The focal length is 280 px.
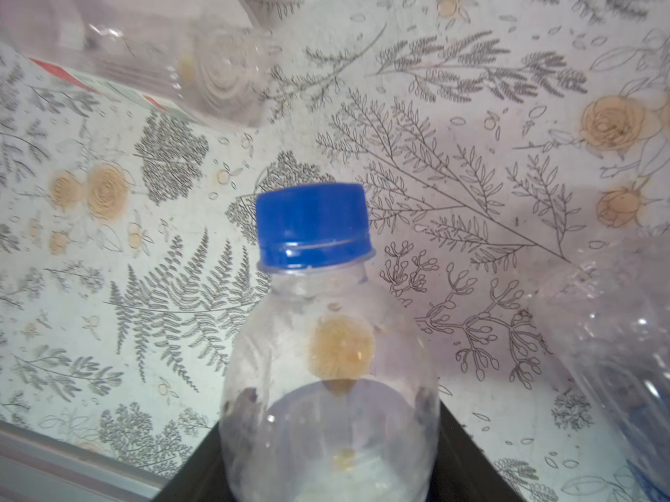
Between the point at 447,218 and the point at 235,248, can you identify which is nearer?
the point at 447,218

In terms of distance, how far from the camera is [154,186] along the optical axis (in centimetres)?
20.3

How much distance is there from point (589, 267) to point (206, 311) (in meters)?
0.226

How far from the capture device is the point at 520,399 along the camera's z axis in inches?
5.92

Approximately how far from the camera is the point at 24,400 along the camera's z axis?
229mm

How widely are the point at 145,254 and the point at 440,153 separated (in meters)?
0.209

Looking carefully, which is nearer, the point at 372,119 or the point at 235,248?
the point at 372,119

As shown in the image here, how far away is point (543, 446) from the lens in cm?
14.8

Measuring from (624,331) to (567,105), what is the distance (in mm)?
111

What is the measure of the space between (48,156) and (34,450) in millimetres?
216

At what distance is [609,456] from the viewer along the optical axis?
0.141 meters

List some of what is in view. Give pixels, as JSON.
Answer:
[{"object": "blue-capped bottle", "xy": [328, 369]}, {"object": "crushed clear bottle", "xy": [658, 369]}]

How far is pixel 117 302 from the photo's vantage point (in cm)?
21.0

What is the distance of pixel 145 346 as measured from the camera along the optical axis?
20.4 centimetres

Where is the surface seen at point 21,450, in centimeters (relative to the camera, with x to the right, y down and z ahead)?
(-24.7, 14.7, 22.7)

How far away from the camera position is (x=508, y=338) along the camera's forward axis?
0.152 m

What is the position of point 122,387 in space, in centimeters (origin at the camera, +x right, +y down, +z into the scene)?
(-15.5, 9.3, 20.8)

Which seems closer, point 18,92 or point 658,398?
point 658,398
